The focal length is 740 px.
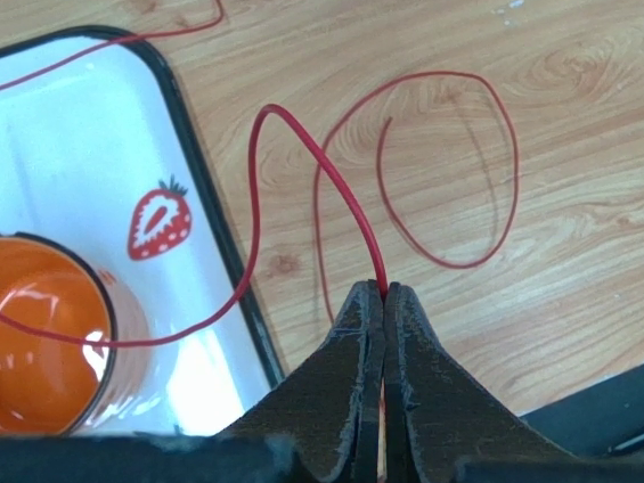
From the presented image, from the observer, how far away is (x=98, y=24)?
399 mm

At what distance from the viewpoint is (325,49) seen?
1.316 ft

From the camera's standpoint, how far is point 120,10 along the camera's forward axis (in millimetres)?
400

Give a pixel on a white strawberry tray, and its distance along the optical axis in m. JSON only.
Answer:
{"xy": [42, 132], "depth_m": 0.385}

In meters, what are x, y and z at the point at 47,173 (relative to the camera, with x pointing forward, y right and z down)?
(0.383, -0.137, -0.034)

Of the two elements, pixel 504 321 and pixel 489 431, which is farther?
pixel 504 321

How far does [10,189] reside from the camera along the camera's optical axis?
0.382 m

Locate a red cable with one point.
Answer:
[431, 74]

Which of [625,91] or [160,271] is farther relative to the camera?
[625,91]

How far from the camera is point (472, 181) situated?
394mm

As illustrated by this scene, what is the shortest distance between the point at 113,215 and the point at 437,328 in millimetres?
174

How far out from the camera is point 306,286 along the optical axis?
1.258ft

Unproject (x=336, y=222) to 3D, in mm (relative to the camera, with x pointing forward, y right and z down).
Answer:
(388, 9, -10)

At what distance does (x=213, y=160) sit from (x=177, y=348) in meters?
0.098

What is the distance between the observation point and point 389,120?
39.7 centimetres

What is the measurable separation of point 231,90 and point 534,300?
19.5 cm

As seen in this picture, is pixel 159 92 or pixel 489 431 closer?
pixel 489 431

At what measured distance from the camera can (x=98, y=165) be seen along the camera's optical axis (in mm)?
384

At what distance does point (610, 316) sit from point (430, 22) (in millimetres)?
189
